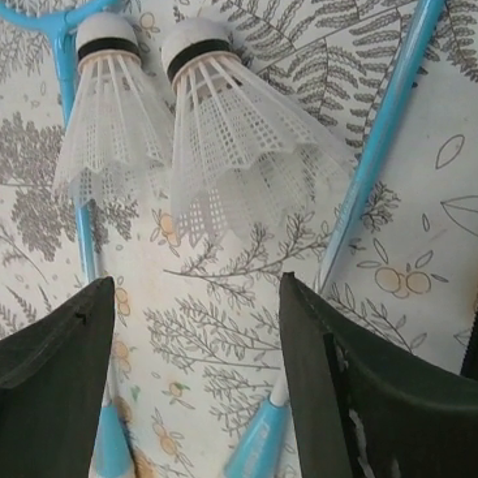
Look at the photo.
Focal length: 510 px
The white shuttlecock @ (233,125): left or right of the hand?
Right, I think.
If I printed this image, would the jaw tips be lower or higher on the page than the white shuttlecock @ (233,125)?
The jaw tips are lower in the image.
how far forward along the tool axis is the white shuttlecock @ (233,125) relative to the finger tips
4.4 cm forward.
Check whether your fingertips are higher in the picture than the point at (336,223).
No.
